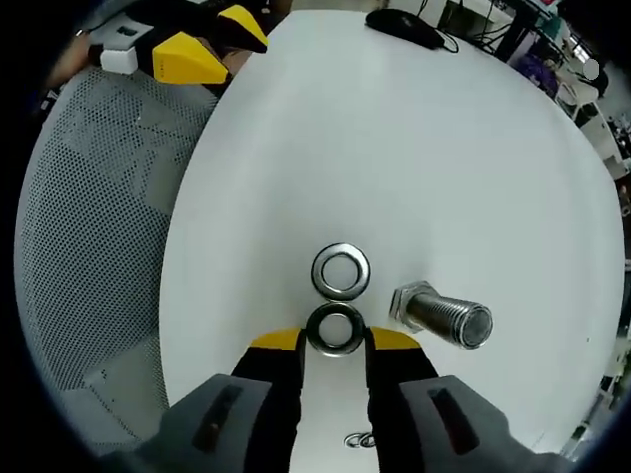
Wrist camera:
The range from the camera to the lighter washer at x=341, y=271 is 13 cm.
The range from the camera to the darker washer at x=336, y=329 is 12 cm.
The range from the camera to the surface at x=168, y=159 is 15 cm.
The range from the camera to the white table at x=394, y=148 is 14 cm.
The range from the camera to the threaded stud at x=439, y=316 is 7 cm.
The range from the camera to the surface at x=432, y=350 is 12 cm.
